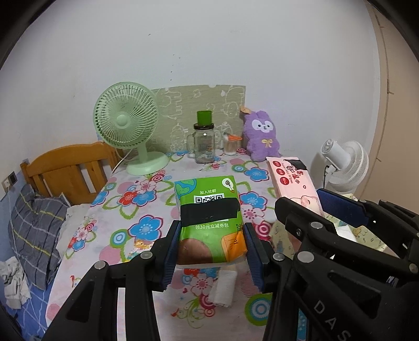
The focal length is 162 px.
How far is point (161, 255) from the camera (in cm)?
7.7
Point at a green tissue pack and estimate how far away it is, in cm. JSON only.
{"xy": [211, 223], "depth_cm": 10.7}
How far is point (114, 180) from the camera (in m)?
0.501
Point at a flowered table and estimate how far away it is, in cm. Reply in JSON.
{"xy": [147, 199], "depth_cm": 41.4}
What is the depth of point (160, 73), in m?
0.499
